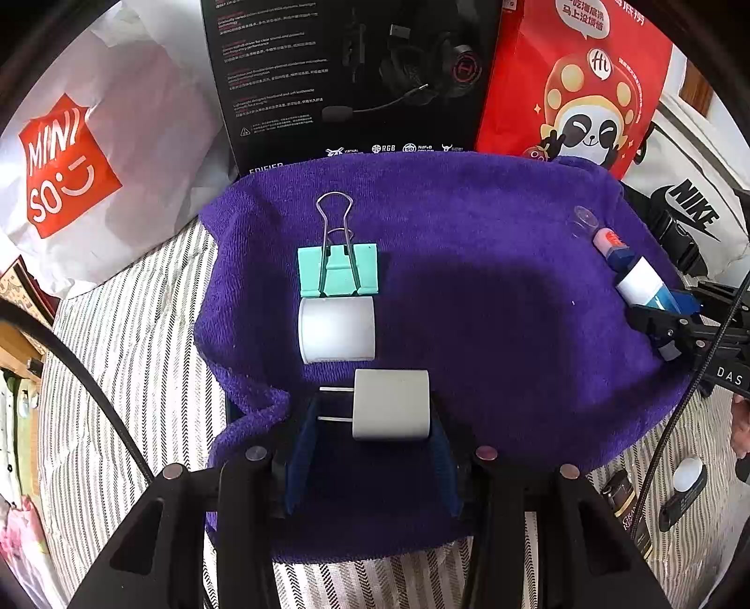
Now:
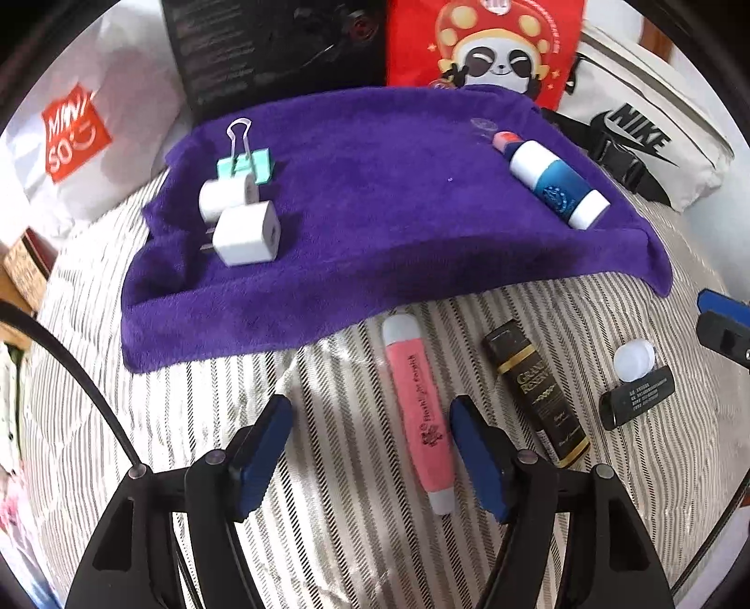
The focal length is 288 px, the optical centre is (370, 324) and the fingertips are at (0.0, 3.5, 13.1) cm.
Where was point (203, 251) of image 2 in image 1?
[320, 422]
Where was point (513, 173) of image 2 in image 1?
[618, 288]
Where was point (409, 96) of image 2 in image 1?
[513, 170]
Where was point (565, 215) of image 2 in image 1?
[658, 342]
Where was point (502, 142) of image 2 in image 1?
[606, 244]
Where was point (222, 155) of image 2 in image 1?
[304, 239]
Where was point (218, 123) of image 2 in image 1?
[279, 175]
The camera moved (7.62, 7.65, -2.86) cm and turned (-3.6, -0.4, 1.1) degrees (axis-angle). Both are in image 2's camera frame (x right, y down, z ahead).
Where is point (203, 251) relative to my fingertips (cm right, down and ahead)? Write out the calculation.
Match in image 1: (320, 422)
Lens distortion: too large to triangulate
Estimated depth ≈ 14.6 cm
Right of the camera ≈ -9.9 cm
Down from the camera ≈ -4.3 cm
From the fingertips = (right, down, depth) − fingertips = (-9.9, -4.3, 14.6) − (0.0, 3.5, 13.1) = (-9.9, -7.8, 1.5) cm
Between the fingers? no
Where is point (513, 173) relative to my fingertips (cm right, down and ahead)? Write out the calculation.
Match in image 1: (618, 288)
Lens distortion: too large to triangulate
Estimated depth ≈ 17.9 cm
Right of the camera ≈ 11.1 cm
Down from the camera ≈ -11.7 cm
From the fingertips = (right, down, depth) − fingertips = (11.1, -11.7, 17.9) − (0.0, 3.5, 13.1) = (11.1, -15.2, 4.8) cm
Between the fingers? no
